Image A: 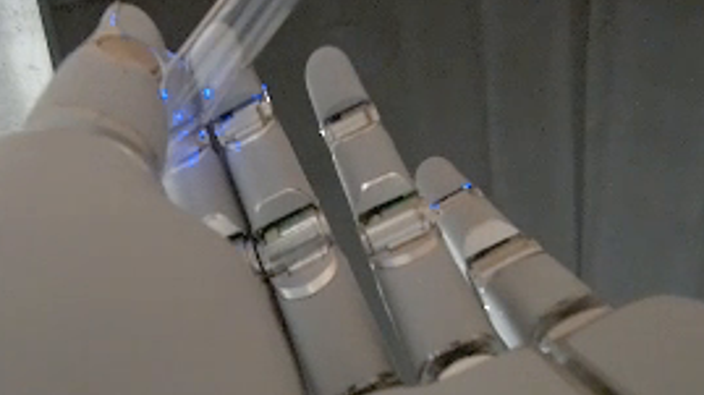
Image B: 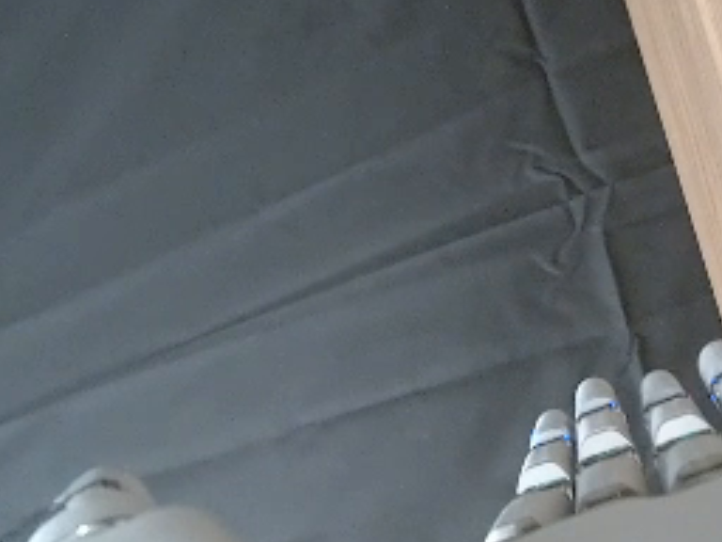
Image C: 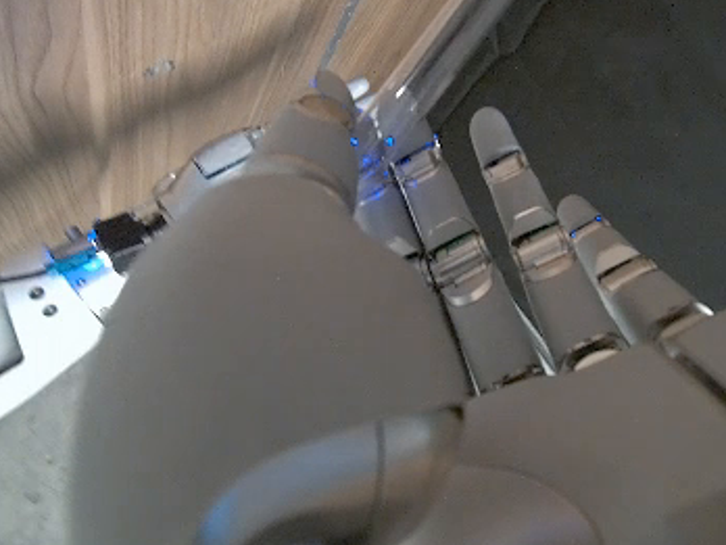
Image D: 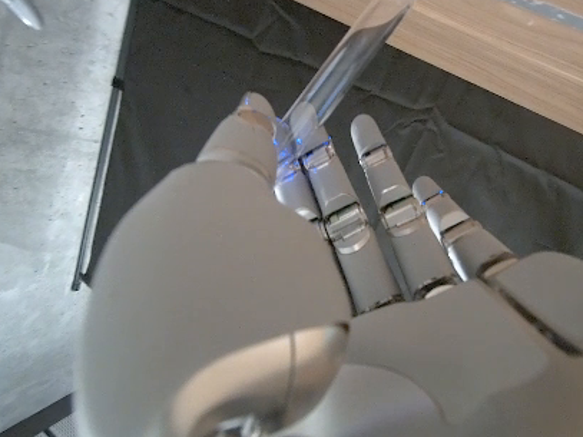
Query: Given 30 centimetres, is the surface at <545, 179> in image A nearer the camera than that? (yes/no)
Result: no
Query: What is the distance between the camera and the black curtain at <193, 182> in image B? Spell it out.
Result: sixty-five centimetres
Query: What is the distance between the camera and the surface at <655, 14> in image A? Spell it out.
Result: fifty-five centimetres
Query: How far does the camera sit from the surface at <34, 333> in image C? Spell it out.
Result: thirty-five centimetres
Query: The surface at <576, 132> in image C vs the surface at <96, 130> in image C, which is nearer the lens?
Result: the surface at <96, 130> in image C
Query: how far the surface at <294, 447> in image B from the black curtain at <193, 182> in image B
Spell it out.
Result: twenty-five centimetres
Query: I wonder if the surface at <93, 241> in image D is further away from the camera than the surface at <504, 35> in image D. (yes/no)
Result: yes
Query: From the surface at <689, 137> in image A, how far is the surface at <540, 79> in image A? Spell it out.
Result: fourteen centimetres
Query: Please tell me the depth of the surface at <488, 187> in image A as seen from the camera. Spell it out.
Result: sixty-five centimetres
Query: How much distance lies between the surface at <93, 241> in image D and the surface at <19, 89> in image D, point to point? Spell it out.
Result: forty centimetres
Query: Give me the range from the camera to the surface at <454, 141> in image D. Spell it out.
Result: fifty-one centimetres
